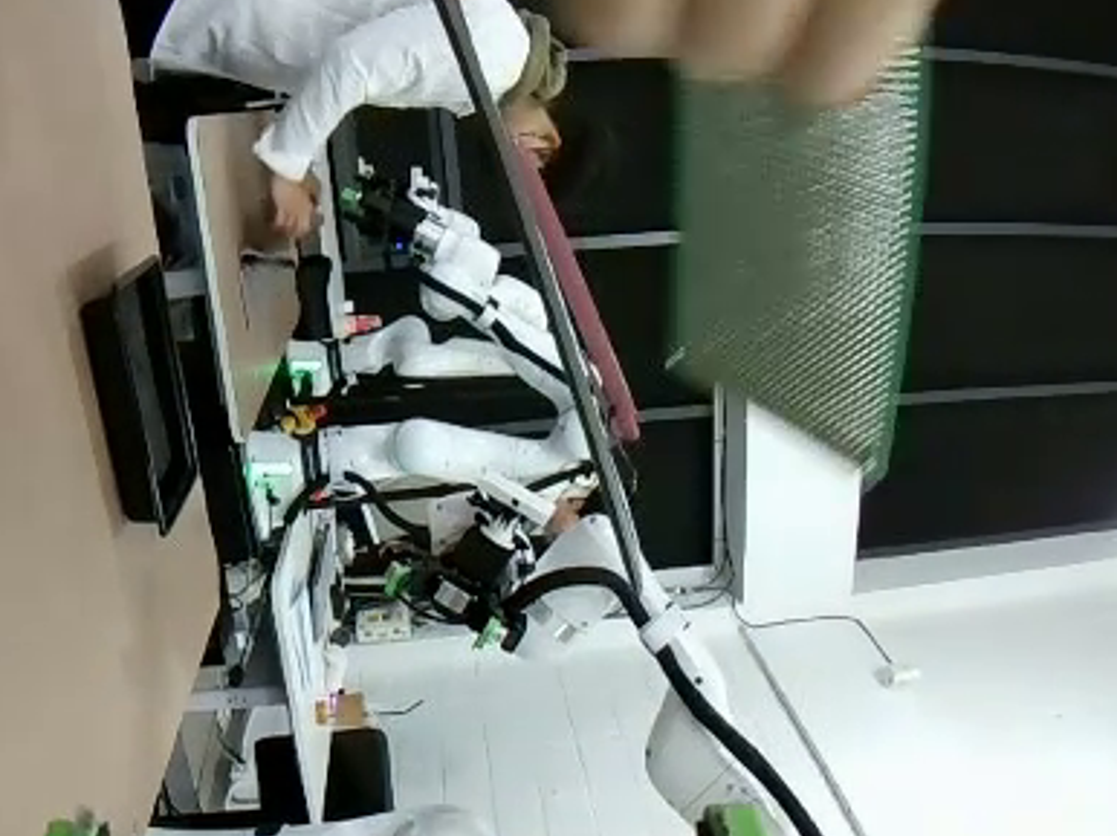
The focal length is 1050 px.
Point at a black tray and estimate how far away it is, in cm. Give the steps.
Pixel: (128, 331)
Edge pixels: (118, 285), (167, 532)
Apparent size = √((167 − 118)² + (532 − 285)²) = 252 px
Real size ≈ 18.3 cm
Depth = focal length × real size / apparent size = 1050 × 18.3 / 252 = 76.2 cm
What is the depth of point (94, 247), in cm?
71.7
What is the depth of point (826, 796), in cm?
382.4
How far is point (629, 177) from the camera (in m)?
4.571
